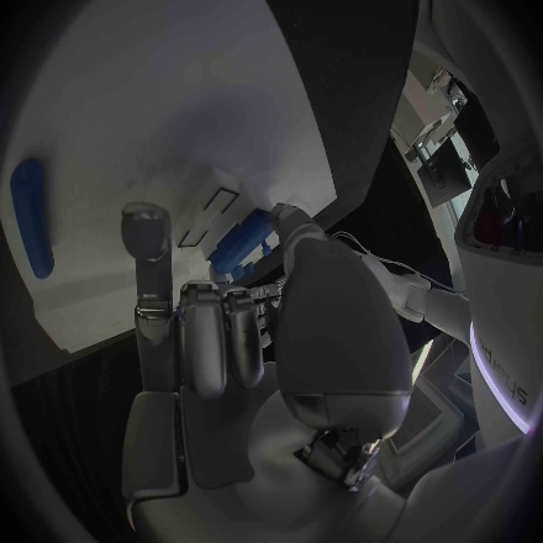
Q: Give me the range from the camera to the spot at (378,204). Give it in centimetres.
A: I'd say 104.9 cm.
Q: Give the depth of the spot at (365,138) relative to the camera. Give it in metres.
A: About 0.162 m from the camera.
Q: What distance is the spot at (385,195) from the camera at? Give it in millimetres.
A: The camera is 1023 mm from the spot at (385,195).
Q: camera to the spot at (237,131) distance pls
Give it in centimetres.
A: About 7.8 cm.
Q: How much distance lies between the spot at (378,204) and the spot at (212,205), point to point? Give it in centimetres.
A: I get 130.9 cm.
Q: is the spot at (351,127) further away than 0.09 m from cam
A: yes
